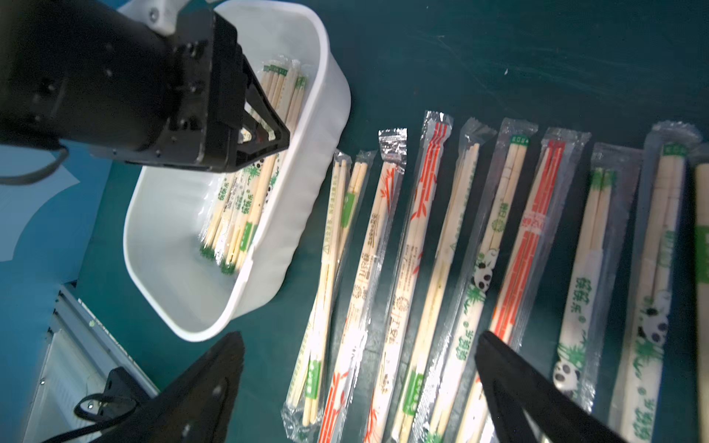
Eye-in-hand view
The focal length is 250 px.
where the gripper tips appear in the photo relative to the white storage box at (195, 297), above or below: Below.
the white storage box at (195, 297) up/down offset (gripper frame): 8 cm down.
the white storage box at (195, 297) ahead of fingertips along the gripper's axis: 10 cm.
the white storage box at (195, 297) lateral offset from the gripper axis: 14 cm to the left.
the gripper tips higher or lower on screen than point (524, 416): Higher.
